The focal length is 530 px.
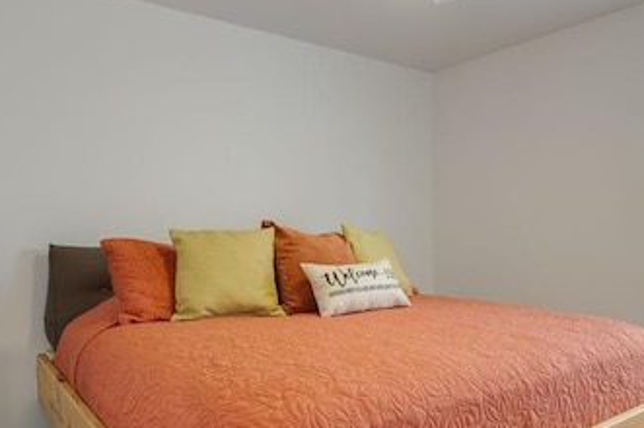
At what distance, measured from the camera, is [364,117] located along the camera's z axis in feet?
12.4

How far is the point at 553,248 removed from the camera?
10.8 feet

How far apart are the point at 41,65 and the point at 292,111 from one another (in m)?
1.39

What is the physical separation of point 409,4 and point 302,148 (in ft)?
3.62

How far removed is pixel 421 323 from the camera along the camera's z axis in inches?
79.0

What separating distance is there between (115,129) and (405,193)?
81.9 inches

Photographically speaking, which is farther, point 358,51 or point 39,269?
point 358,51

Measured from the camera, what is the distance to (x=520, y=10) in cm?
294

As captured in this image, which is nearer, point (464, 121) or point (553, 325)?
point (553, 325)

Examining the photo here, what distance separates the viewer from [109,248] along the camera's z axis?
93.6 inches

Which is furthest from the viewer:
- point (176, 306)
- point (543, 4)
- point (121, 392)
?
point (543, 4)

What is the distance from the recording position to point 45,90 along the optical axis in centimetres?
266

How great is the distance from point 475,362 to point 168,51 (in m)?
2.40

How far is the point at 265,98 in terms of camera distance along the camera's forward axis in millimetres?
3340

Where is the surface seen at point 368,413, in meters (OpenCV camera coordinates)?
(0.11, 0.43, 1.14)

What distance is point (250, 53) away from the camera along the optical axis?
329cm

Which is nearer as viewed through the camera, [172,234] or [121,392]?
[121,392]

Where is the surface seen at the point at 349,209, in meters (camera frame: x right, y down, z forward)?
(0.21, -0.03, 3.67)

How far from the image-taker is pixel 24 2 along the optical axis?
2628 mm

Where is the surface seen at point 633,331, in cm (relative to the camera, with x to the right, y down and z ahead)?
(115, 43, 186)

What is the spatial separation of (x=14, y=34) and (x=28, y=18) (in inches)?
4.0

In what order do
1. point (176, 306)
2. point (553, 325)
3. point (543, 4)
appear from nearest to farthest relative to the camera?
point (553, 325) → point (176, 306) → point (543, 4)

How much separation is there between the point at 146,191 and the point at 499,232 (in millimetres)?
2289
